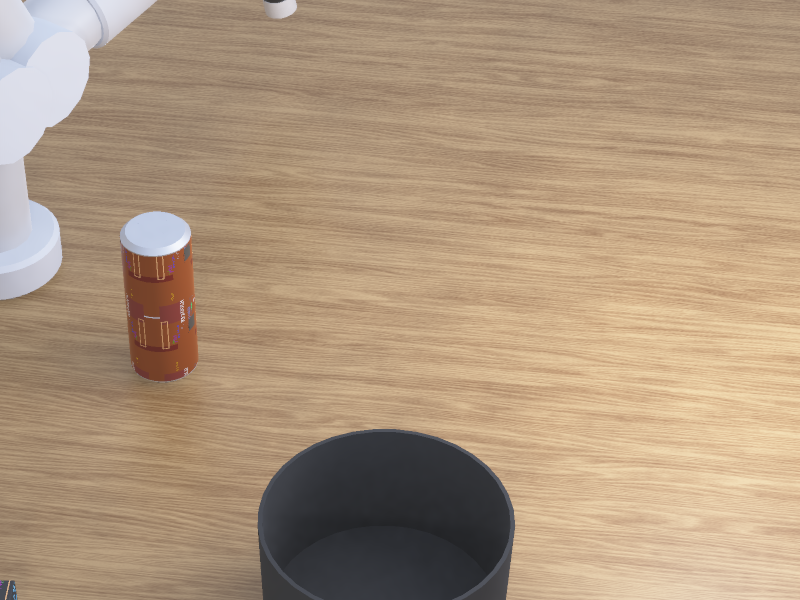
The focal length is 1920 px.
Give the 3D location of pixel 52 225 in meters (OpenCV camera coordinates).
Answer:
(-0.289, -0.062, 1.597)

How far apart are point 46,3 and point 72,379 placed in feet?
0.987

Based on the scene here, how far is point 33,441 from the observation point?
1449 mm

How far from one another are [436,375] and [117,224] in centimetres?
33.1

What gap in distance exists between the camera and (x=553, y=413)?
148.6cm

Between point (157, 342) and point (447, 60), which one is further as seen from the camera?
point (447, 60)

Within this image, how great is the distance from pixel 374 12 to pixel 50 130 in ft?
1.204

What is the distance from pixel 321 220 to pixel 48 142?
0.275 meters

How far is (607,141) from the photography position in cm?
176.9

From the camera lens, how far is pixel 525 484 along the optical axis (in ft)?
4.677

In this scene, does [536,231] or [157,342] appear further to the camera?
[536,231]

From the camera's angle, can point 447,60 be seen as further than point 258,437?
Yes

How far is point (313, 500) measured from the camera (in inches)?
52.92

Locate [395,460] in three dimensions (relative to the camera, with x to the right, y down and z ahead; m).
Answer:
(-0.003, 0.113, 1.345)

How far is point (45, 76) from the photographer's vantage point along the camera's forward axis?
1.497 metres

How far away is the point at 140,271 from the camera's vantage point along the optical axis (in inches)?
56.22

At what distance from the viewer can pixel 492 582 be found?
1232 millimetres

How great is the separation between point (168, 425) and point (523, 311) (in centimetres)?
31.3

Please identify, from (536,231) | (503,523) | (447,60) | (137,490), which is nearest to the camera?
(503,523)

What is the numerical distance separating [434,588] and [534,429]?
7.26 inches

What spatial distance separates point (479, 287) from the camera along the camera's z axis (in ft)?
5.256

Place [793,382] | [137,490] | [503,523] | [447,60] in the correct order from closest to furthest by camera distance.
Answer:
[503,523] → [137,490] → [793,382] → [447,60]

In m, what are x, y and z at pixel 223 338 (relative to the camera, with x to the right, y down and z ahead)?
(-0.142, 0.031, 1.545)
